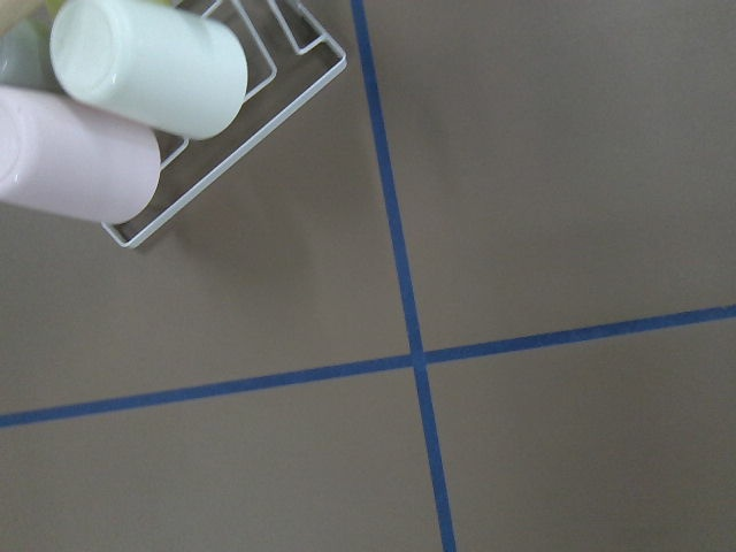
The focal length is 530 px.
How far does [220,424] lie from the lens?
40.3 cm

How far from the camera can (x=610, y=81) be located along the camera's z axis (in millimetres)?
407

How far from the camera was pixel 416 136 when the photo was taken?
0.409 metres

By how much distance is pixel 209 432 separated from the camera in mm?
403

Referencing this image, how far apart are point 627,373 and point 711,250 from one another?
0.112m

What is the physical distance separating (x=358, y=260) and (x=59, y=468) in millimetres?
277

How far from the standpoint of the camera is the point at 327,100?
1.351ft

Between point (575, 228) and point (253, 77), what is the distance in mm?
270

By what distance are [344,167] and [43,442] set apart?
0.311 metres

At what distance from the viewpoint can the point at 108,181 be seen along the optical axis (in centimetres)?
29.4

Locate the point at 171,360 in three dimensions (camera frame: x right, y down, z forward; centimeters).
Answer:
(-14.9, 6.2, 40.6)

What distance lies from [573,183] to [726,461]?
0.234 metres

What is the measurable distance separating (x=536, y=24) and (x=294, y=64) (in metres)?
0.188

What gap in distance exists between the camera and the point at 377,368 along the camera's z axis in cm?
40.2

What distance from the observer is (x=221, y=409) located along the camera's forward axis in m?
0.404

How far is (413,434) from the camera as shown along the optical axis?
1.310ft

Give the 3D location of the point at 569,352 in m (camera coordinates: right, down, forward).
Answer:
(0.150, 0.055, 0.399)

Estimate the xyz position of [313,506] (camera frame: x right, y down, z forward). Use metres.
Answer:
(-0.041, 0.170, 0.399)
